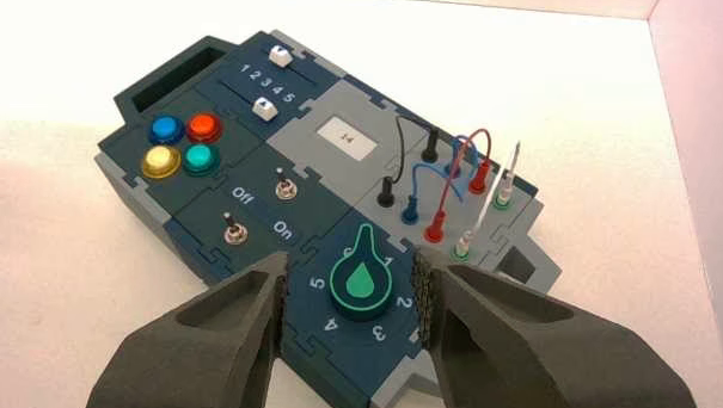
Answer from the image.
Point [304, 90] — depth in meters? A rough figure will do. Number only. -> 0.46
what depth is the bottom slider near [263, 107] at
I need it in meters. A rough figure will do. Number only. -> 0.43
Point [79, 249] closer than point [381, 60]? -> Yes.
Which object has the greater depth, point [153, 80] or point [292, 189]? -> point [153, 80]
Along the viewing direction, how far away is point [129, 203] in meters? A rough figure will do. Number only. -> 0.44
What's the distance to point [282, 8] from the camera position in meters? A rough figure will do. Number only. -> 0.66
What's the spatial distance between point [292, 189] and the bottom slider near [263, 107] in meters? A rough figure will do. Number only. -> 0.08
